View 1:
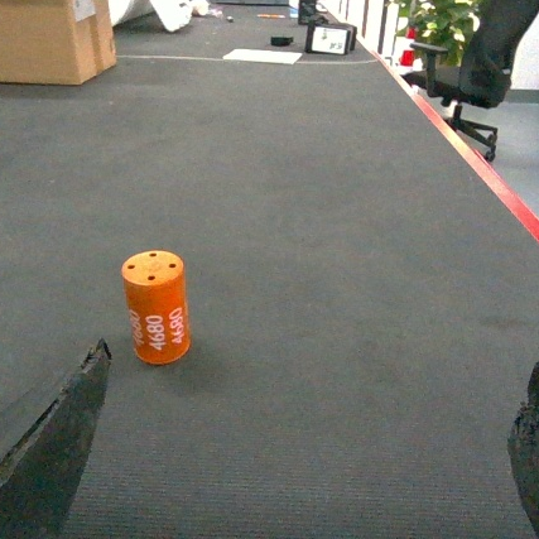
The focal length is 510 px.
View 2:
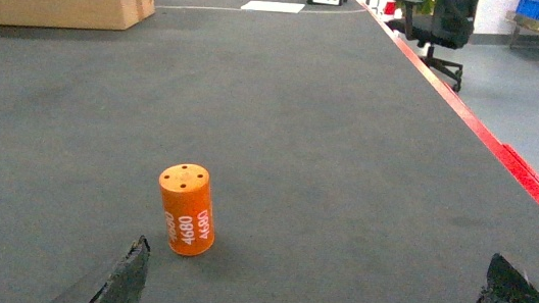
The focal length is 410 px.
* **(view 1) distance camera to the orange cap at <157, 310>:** 37.3 cm
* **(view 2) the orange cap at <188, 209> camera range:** 37.2 cm
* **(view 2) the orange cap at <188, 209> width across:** 4.4 cm
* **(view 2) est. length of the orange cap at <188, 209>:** 9.0 cm
